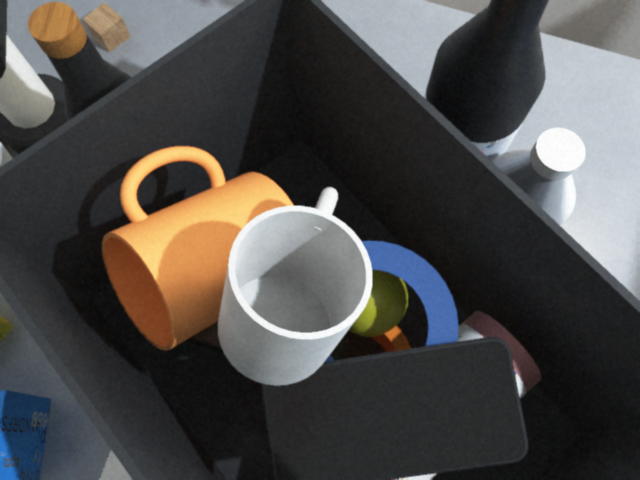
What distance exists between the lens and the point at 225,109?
468 mm

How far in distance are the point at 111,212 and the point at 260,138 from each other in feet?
0.49

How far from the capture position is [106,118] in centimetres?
38.0

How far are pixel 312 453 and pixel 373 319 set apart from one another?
10.4 centimetres

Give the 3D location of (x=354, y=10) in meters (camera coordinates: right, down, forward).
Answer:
(0.038, -0.250, 0.659)

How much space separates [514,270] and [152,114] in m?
0.27

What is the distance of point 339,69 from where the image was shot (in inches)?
16.80

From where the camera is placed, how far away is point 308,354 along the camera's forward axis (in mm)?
314

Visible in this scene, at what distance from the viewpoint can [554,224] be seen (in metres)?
0.34

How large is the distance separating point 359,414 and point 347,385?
0.064 feet

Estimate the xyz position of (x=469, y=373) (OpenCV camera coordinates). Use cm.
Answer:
(9.4, 8.4, 38.0)

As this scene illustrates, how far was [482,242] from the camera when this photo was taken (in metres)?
0.42

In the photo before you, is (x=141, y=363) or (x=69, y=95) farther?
(x=141, y=363)

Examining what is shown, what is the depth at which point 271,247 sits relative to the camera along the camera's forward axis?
354 millimetres

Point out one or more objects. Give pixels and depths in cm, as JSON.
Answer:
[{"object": "mug", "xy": [292, 291], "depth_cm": 39.1}]

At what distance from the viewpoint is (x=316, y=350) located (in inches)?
12.25

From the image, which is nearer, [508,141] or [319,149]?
[508,141]

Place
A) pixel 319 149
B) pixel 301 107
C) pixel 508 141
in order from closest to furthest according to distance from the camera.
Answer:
pixel 508 141, pixel 301 107, pixel 319 149
